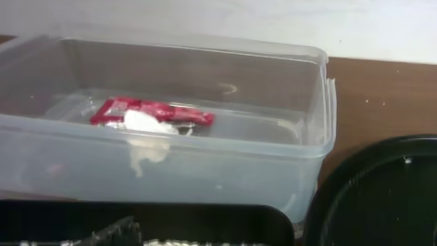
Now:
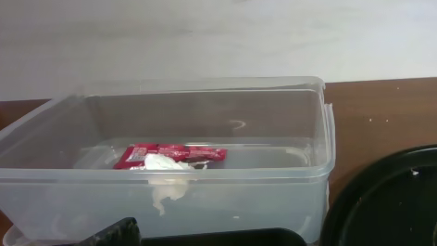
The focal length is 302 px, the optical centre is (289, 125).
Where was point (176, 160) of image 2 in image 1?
[159, 119]
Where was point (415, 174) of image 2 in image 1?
[407, 162]
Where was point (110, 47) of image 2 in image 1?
out of view
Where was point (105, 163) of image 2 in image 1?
[80, 114]
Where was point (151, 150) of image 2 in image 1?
[132, 106]
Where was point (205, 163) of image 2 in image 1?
[190, 127]
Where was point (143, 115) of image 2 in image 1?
[127, 67]
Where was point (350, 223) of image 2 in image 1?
[337, 205]
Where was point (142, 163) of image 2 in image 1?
[121, 119]
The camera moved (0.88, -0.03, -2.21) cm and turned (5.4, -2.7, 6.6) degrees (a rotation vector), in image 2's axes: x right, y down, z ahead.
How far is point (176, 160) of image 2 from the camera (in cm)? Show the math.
In image 1: (159, 119)
Lens distortion: small
Without the rotation = (159, 119) rotated by (-5.4, 2.7, -6.6) degrees = (177, 161)
Parallax in x = 177 − 176 = 1 px, too small to triangulate
Estimated depth ≈ 39.1 cm
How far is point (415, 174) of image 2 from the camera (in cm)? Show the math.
In image 1: (407, 162)
Lens distortion: small
Without the rotation = (407, 162) rotated by (-5.4, 2.7, -6.6) degrees = (431, 177)
Parallax in x = 431 − 415 = 16 px
Pixels from centre = 431 − 289 = 142 px
Depth = (focal length × move right − pixels from centre × move ahead) / parallax = (302 × 0.88 − 142 × (-2.21)) / 16 = (265.76 − (-313.82)) / 16 = 579.58 / 16 = 36.2 cm
